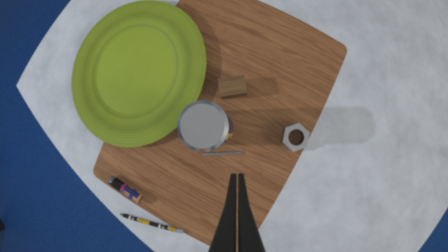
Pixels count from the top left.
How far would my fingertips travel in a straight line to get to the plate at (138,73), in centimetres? 29.2cm
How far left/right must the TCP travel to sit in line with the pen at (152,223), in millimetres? Left: 142mm
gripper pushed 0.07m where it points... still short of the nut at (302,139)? Yes
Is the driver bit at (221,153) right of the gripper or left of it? Left
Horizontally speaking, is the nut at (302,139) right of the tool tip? Yes
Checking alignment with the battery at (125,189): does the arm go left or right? Left
